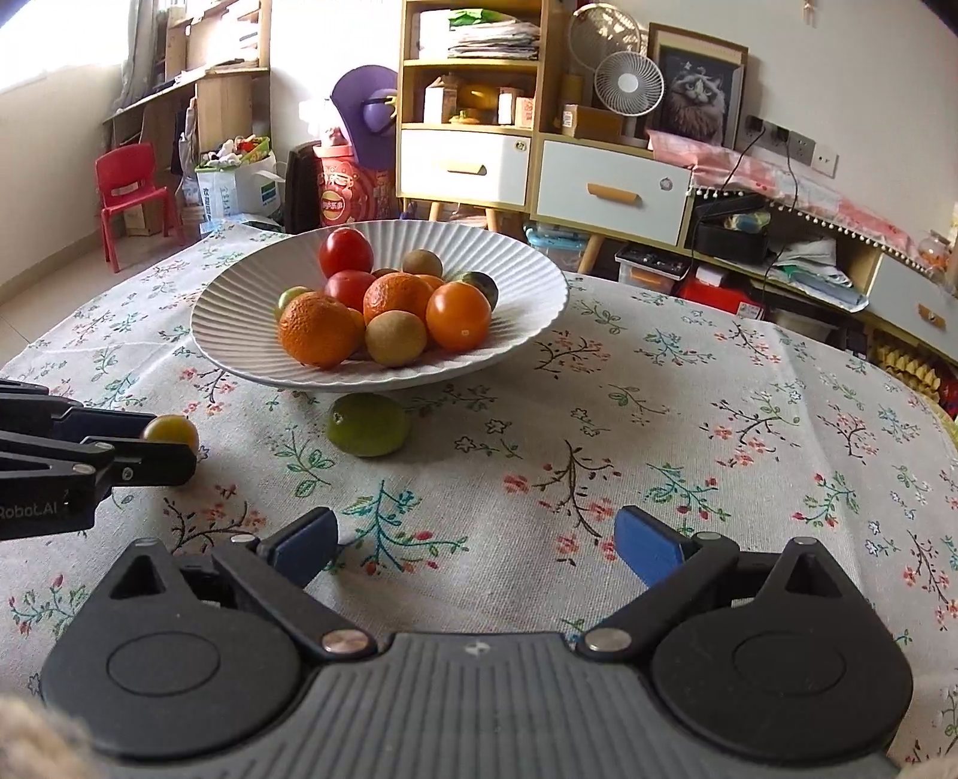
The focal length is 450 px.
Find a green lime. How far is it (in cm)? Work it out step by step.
Pixel: (369, 424)
Edges: (326, 425), (410, 425)
Size in the image = 410 - 326 = 84 px
True size ≈ 3.5 cm
Distance = focal length × true size / size in the image = 450 × 3.5 / 84 = 18.8 cm
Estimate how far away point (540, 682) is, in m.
0.049
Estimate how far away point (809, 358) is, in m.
0.273
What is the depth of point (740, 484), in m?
0.177
